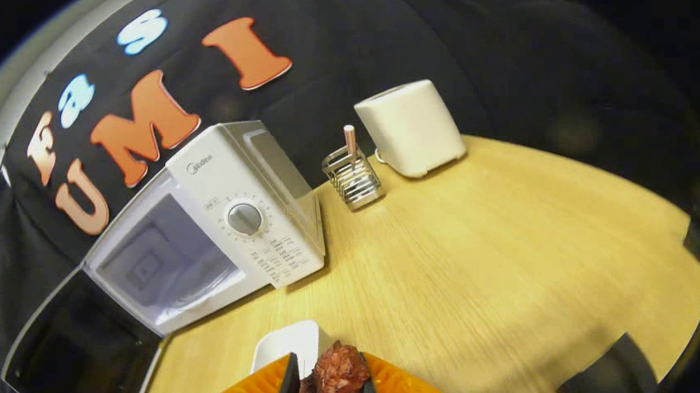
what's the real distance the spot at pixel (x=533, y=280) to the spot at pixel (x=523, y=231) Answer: approx. 6.6cm
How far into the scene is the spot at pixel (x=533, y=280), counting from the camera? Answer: approx. 15.5cm
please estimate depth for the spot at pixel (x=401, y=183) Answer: approx. 45.8cm
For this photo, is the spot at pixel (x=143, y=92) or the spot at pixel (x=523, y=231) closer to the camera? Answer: the spot at pixel (x=523, y=231)
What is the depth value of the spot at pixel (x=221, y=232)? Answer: approx. 27.4cm
